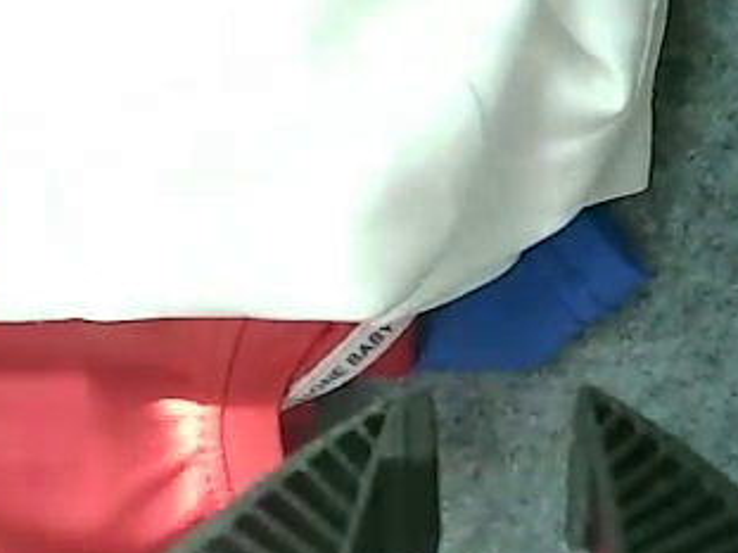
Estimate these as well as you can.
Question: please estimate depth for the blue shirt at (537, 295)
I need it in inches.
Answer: 9 in, roughly.

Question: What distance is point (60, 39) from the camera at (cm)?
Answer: 19 cm or so.

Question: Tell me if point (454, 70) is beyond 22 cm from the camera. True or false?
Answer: False.

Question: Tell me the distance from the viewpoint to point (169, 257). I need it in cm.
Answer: 18 cm or so.

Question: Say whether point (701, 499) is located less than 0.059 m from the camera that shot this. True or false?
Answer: False.

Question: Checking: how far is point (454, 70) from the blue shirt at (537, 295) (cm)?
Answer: I get 7 cm.

